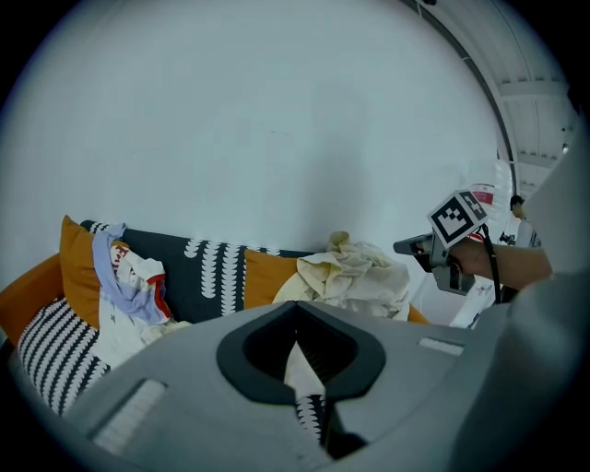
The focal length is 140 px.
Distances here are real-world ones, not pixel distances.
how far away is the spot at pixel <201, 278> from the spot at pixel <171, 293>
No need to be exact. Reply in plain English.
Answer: Straight line: 14 cm.
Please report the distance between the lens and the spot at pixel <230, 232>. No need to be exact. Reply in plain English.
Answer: That's 44 cm.
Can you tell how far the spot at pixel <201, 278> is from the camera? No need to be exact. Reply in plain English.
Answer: Close to 38 cm.
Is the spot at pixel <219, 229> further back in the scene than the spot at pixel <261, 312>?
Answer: Yes
